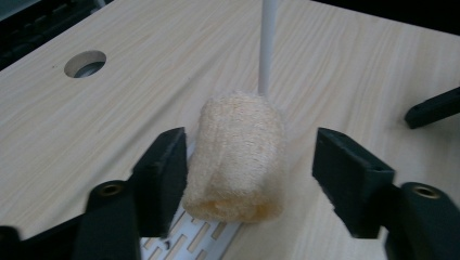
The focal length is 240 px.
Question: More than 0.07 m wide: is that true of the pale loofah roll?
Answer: no

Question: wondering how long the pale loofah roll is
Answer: approx. 0.08 m

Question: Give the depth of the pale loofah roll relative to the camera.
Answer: approx. 0.13 m

